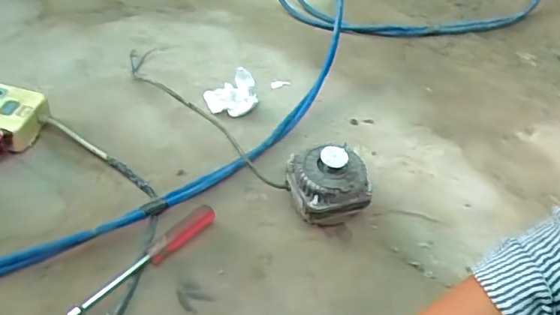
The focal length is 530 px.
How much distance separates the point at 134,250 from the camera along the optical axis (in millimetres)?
537

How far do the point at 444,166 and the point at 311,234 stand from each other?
0.217 meters

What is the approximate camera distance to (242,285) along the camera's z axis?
0.543 metres

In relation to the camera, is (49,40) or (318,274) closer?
(318,274)

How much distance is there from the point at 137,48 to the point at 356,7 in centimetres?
40.6

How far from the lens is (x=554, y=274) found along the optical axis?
31.8 cm

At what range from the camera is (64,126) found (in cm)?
64.3

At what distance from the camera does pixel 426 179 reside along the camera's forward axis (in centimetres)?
67.7

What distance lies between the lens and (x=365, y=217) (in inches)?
24.49

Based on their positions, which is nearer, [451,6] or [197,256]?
[197,256]

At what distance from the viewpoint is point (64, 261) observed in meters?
0.522

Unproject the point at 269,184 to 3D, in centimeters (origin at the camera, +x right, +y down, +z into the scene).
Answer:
(-1.3, 3.1, 62.5)

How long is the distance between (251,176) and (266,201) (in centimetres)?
3.4

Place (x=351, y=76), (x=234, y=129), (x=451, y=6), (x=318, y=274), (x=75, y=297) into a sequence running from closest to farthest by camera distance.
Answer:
(x=75, y=297) < (x=318, y=274) < (x=234, y=129) < (x=351, y=76) < (x=451, y=6)

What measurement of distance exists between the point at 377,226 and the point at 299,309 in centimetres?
14.7

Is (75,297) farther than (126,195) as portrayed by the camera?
No

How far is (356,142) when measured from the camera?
701 mm

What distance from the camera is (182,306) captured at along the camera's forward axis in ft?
1.696

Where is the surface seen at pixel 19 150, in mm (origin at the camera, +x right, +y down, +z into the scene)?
(-300, -8, 611)

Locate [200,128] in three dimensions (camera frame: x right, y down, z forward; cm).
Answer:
(-10.3, -3.8, 69.2)

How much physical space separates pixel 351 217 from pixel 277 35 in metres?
0.377

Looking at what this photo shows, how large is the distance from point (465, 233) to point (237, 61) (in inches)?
16.05

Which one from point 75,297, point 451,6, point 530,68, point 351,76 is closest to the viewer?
point 75,297
